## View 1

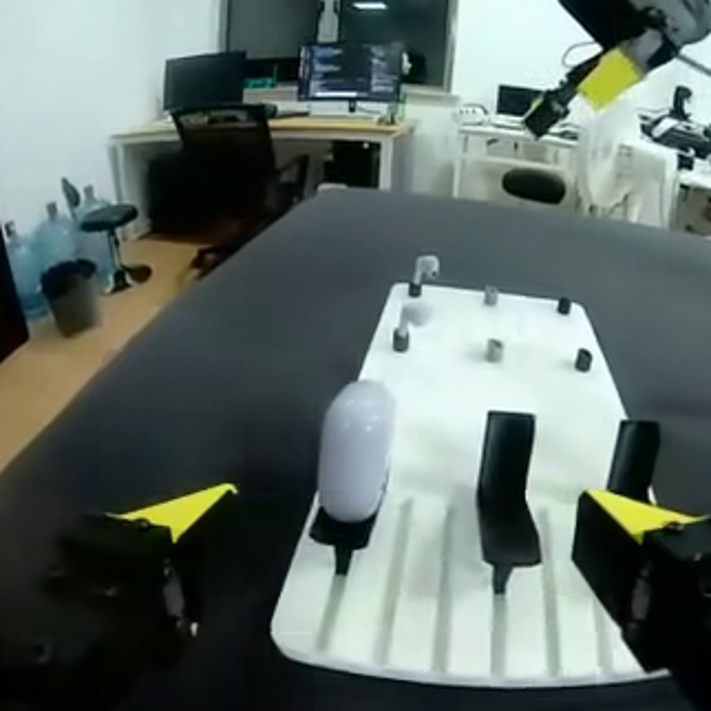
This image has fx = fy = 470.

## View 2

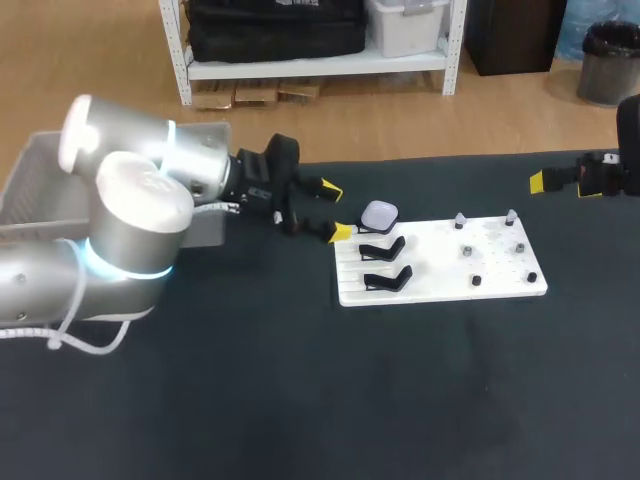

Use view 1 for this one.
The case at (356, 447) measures 2.5 cm across.
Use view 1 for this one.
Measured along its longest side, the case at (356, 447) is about 5.1 cm.
